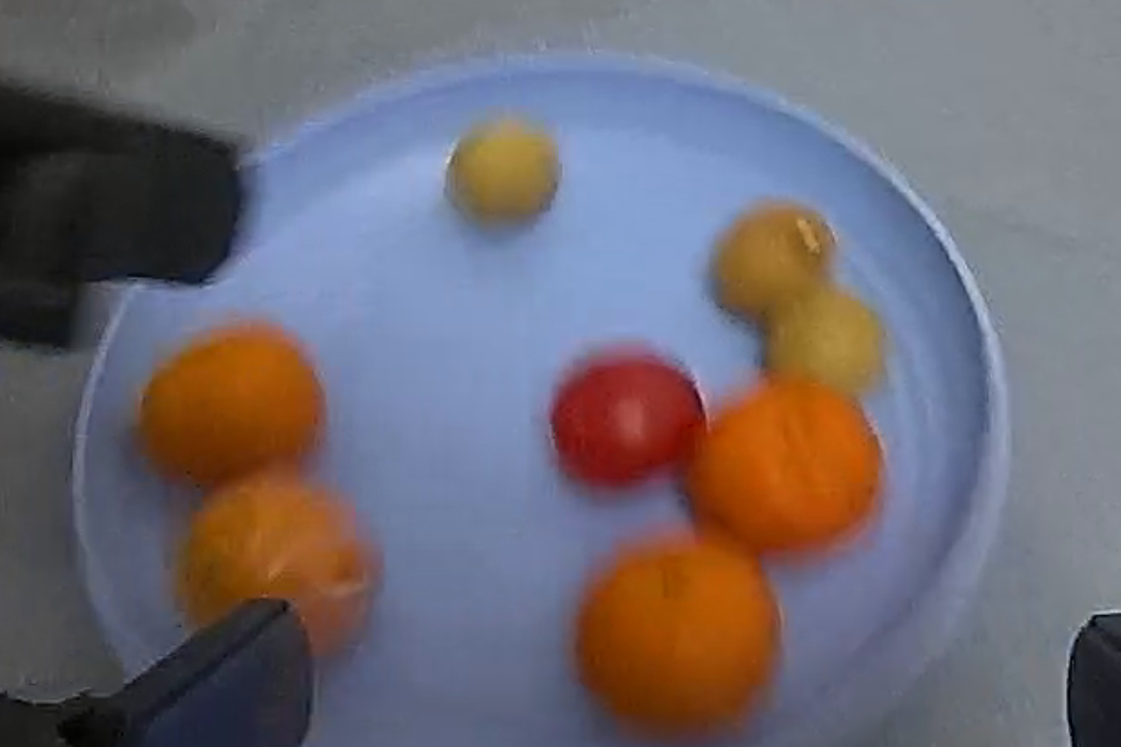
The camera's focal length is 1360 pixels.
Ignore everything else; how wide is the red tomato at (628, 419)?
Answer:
Around 0.031m across.
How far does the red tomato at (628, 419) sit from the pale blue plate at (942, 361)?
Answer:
Best guess: 0.066m.
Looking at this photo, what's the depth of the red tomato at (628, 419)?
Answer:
Approximately 0.267m.
